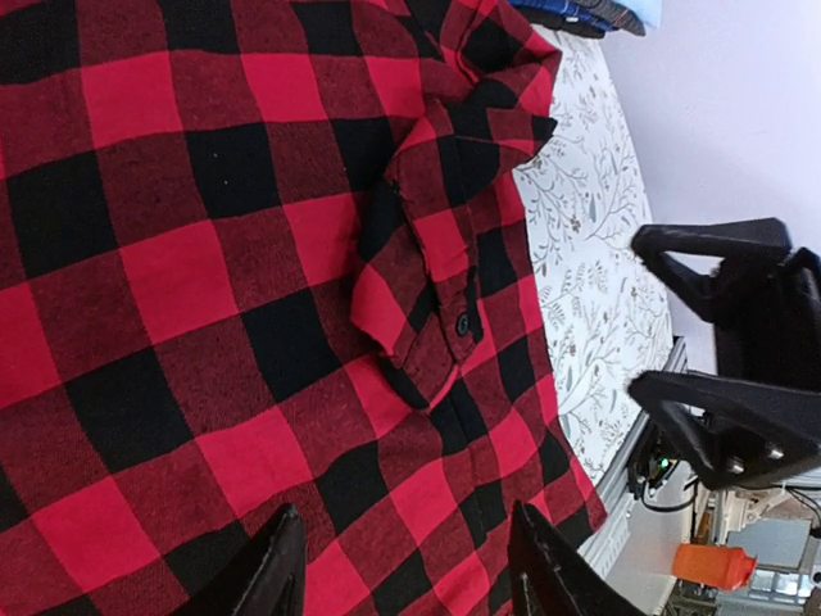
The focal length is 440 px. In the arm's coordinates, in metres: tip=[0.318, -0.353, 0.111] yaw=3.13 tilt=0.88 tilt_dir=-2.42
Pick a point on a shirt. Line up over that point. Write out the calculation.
Shirt: pixel (270, 304)
Where the gripper would land: (248, 443)
Error right in the image: about 0.010 m
Error up in the image: about 0.059 m
Image right, in the arm's axes = (cos(yaw), sin(yaw)) = (cos(3.13), sin(3.13)) = (-1.000, 0.012)
Image up, in the arm's axes = (-sin(yaw), cos(yaw)) = (-0.012, -1.000)
Move = error right * image right + error up * image up = 0.010 * (-1.000, 0.012) + 0.059 * (-0.012, -1.000) = (-0.011, -0.059) m
New position = tip + move = (0.318, -0.353) + (-0.011, -0.059) = (0.307, -0.412) m
Length of the move = sqrt((-0.011)^2 + (-0.059)^2) = 0.060 m
Lined up before moving (within 0.02 m)? 0.060 >= 0.02, so no
